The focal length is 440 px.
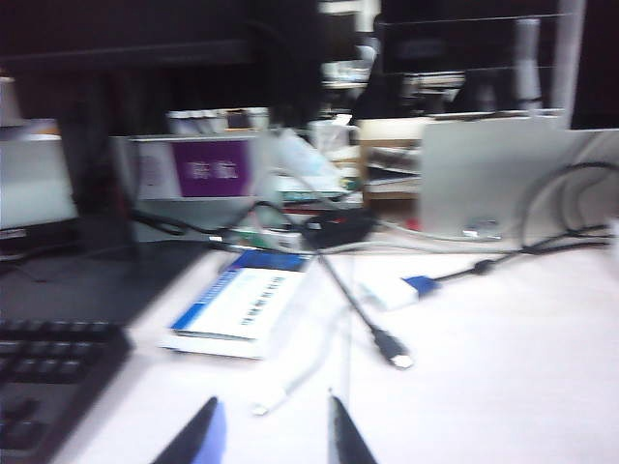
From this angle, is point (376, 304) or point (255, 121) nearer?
point (376, 304)

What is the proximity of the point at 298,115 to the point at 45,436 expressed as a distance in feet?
1.681

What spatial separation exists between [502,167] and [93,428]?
50.7cm

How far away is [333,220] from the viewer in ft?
1.967

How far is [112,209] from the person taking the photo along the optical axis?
1.846 feet

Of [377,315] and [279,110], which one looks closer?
[377,315]

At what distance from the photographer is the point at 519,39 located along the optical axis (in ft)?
2.087

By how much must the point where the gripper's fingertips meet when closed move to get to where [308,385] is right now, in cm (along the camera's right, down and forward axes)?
(0.2, 8.1, 24.7)

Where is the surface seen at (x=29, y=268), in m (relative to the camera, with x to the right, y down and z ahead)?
(-0.336, 0.041, 0.515)

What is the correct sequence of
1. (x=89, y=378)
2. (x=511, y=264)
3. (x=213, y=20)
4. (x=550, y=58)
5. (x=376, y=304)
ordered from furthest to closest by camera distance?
(x=550, y=58) > (x=511, y=264) > (x=376, y=304) > (x=213, y=20) > (x=89, y=378)

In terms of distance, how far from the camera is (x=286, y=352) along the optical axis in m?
0.379

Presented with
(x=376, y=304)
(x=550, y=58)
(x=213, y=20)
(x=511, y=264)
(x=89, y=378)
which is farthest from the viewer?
(x=550, y=58)

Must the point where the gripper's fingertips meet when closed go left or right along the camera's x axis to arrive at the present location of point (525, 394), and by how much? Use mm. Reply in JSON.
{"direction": "right", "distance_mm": 165}

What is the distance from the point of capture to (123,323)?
40.2cm

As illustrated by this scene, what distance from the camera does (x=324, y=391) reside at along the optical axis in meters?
0.337

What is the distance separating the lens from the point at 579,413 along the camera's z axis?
0.311 meters

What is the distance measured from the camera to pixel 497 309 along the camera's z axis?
1.445ft

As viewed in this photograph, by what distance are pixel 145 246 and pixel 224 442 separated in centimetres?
32.8

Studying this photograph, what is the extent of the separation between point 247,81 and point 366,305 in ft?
1.277

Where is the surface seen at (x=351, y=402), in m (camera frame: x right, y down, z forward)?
(0.025, 0.126, 0.327)

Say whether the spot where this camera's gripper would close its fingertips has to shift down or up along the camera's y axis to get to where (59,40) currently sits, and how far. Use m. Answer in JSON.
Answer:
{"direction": "up", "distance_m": 0.219}

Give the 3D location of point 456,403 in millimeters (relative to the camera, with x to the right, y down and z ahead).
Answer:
(101, 125, 323)

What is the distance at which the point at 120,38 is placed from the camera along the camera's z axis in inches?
15.84

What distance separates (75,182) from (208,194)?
15.9 centimetres

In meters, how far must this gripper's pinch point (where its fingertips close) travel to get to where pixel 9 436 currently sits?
0.267

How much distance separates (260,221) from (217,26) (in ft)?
0.885

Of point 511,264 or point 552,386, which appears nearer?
point 552,386
